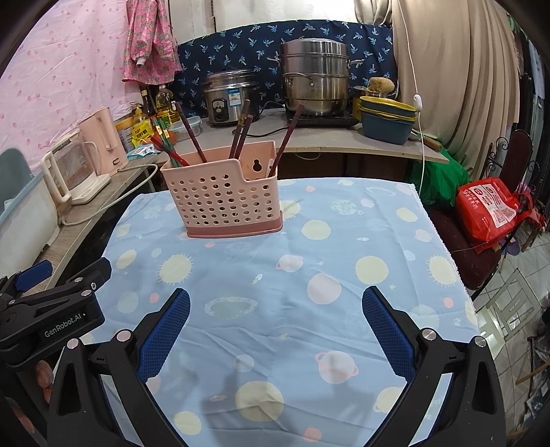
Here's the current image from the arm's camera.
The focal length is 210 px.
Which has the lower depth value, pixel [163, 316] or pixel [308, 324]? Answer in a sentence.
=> It looks like pixel [163, 316] is nearer.
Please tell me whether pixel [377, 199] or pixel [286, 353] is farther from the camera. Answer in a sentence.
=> The farther one is pixel [377, 199].
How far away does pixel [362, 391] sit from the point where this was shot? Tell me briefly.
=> Around 6.7 inches.
